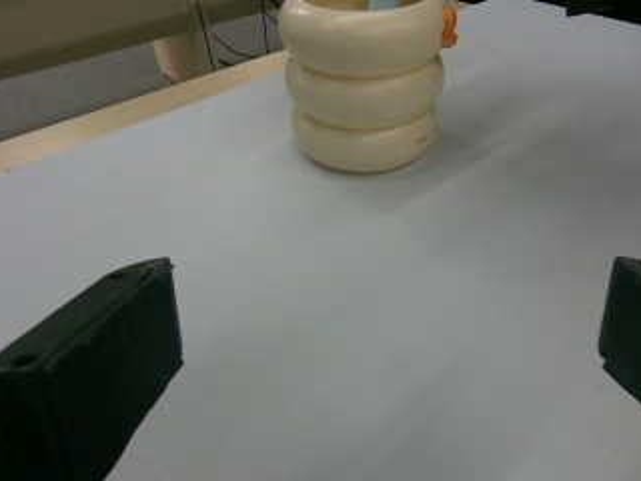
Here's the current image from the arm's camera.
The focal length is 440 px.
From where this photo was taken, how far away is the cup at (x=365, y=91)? 0.247 m.
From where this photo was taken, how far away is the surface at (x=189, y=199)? 0.286 m.
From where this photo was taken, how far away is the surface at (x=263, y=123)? 0.351 m.
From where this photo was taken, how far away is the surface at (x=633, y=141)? 0.304 m.
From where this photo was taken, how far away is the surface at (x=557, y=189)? 0.270 m.
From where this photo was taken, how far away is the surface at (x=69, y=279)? 0.242 m.
